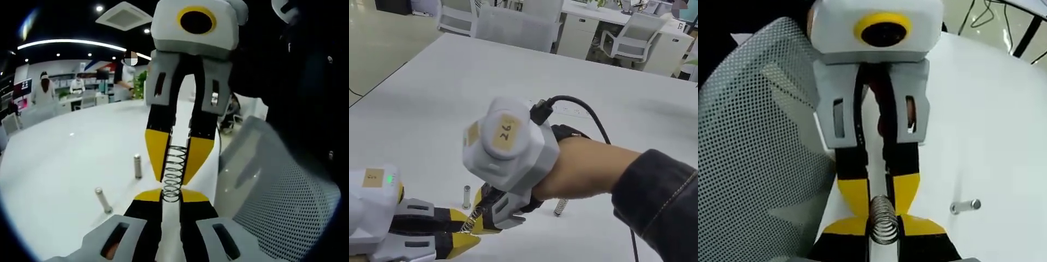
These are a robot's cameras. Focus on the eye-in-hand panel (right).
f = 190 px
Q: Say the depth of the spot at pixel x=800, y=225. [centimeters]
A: Estimated at 22.3 cm.
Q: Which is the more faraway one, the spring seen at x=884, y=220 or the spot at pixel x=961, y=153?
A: The spot at pixel x=961, y=153, by depth.
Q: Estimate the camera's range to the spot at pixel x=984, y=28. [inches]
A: About 62.1 in.
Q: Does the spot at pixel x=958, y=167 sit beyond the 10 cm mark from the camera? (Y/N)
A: Y.
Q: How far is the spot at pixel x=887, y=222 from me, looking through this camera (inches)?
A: Roughly 4.3 in.
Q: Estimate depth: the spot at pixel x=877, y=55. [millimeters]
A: Looks like 115 mm.
